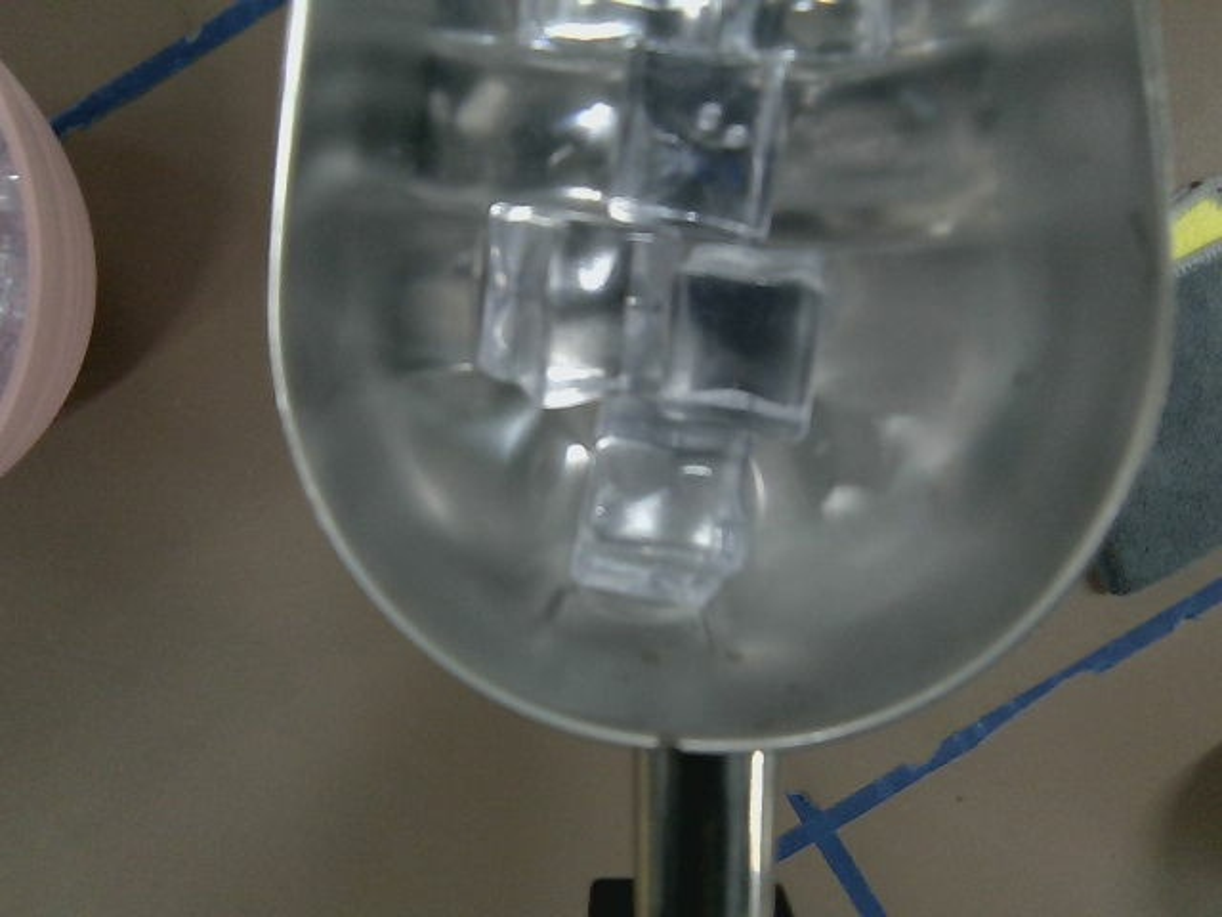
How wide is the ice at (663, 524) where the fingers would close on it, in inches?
0.7 in
